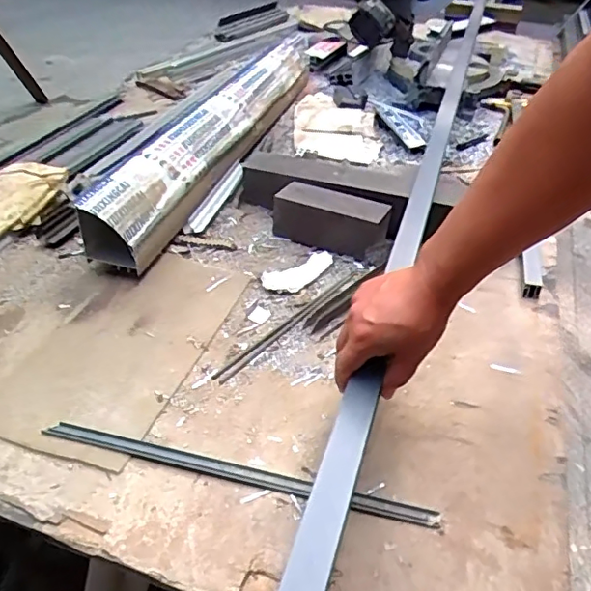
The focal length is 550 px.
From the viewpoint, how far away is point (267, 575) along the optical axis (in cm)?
52.2

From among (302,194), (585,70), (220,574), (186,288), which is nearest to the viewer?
(585,70)

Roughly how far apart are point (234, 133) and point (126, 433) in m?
0.759

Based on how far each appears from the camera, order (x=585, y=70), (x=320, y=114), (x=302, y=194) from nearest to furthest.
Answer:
(x=585, y=70) → (x=302, y=194) → (x=320, y=114)

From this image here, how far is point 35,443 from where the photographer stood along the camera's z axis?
2.052 ft

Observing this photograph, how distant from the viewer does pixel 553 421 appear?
0.679 metres

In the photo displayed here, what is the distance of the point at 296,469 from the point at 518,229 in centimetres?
34.4

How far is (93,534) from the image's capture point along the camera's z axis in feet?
1.789

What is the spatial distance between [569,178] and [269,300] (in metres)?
0.510

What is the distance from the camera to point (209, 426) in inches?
26.20

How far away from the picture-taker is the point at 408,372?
592 millimetres

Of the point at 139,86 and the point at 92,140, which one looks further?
the point at 139,86

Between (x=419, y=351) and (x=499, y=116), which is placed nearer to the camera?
(x=419, y=351)

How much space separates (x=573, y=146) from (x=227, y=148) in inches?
32.13

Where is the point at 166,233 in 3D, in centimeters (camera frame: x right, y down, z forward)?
(-22.0, -10.6, 94.5)

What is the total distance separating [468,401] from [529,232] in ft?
0.961

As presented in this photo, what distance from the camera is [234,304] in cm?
85.8

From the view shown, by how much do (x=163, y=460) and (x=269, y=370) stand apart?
0.193 m

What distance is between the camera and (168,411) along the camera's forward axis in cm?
67.6

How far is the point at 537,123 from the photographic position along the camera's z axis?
438 millimetres

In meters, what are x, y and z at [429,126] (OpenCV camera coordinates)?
(0.364, -0.462, 1.510)

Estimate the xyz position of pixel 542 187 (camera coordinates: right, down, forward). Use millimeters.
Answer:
(207, -90, 465)
